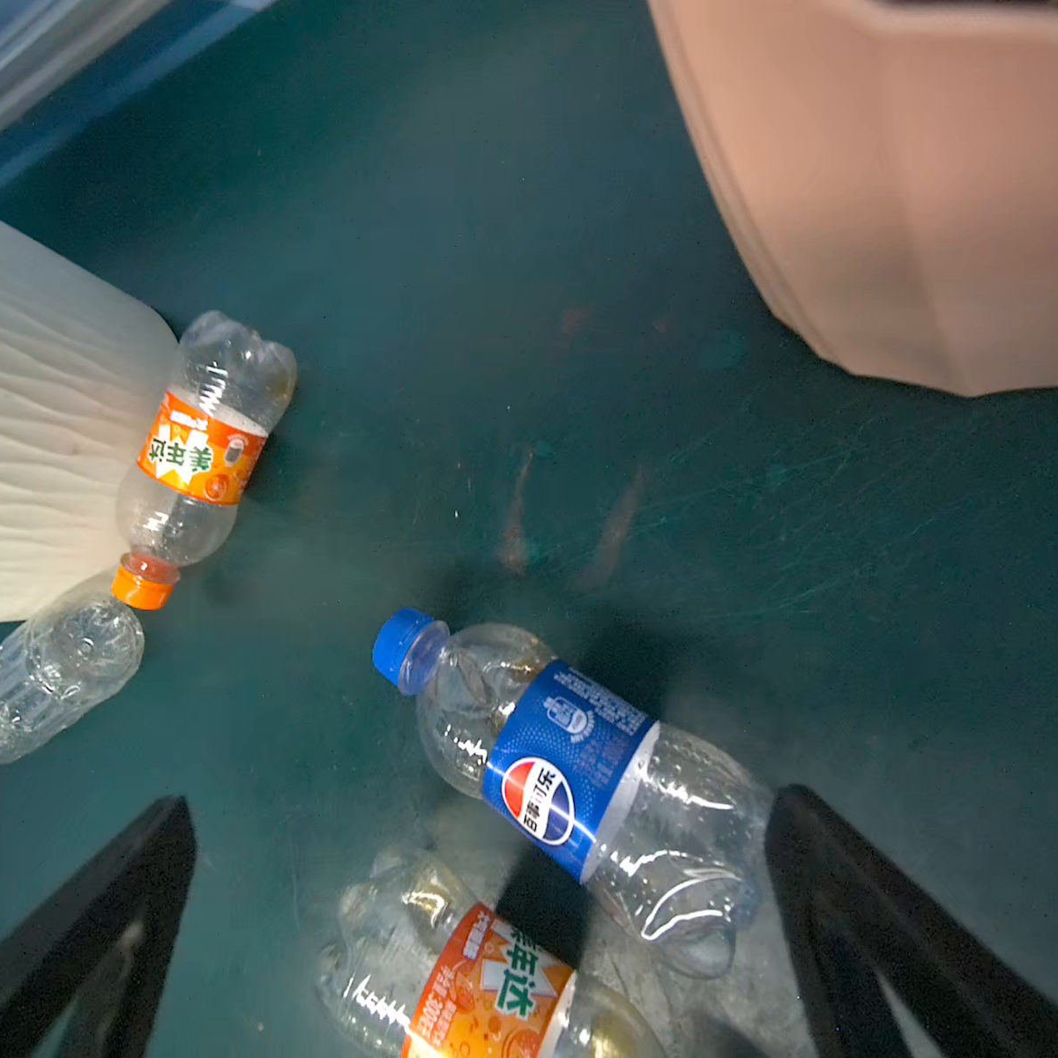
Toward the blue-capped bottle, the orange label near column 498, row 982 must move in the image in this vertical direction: up.
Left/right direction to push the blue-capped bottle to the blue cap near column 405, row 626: left.
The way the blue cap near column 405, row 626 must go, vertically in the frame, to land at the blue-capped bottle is down.
